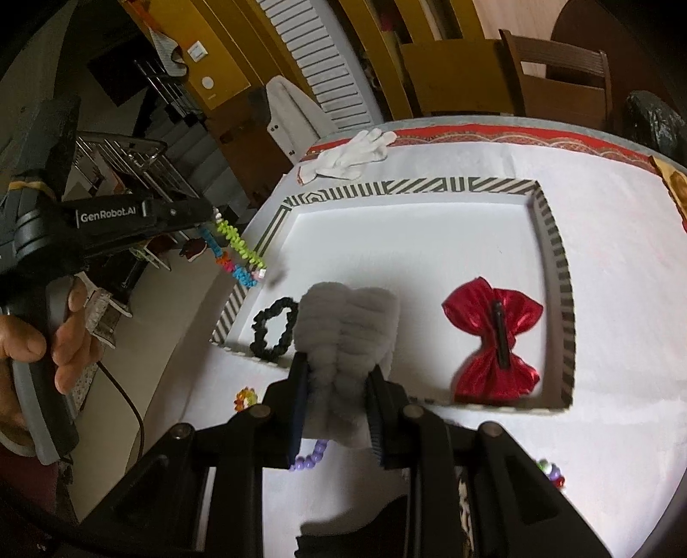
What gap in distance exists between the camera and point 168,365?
1.104 feet

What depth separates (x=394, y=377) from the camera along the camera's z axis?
20.1 centimetres

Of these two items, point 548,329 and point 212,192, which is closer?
point 548,329

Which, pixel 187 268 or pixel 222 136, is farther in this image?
pixel 187 268

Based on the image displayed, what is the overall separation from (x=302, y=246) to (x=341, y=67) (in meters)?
0.866

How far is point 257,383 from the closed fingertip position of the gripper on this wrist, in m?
0.156

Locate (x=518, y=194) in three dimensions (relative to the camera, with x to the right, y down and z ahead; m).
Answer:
(0.203, -0.109, 0.218)

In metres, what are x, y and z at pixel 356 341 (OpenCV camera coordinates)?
(0.011, 0.021, 0.111)

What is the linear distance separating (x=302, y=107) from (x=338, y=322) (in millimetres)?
935

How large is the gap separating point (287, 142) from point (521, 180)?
0.878 m

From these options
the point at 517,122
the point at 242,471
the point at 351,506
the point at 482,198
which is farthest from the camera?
the point at 517,122

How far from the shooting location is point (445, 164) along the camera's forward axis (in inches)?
12.48

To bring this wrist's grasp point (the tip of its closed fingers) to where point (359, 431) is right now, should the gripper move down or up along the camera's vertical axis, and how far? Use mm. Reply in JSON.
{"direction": "down", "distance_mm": 23}

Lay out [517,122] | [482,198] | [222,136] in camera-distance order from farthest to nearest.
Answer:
1. [222,136]
2. [517,122]
3. [482,198]

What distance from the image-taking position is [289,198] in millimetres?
356

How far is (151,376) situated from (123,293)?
5.460 feet

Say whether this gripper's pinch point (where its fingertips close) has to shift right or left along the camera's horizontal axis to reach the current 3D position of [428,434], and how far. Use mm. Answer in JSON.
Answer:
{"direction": "right", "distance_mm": 27}

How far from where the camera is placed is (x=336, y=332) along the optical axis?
0.116 m

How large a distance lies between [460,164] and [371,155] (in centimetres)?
14.9

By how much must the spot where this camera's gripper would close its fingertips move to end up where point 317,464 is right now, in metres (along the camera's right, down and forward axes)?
(-0.012, 0.105, 0.056)

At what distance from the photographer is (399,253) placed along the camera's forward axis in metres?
0.265

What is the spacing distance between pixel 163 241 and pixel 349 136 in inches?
117.70

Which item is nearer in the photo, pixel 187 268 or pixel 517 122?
pixel 517 122

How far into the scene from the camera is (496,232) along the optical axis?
0.744 feet

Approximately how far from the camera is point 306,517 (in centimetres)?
16.0

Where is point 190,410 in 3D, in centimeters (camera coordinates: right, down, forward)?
(-17.5, 14.5, 27.1)

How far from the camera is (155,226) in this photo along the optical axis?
0.408 feet
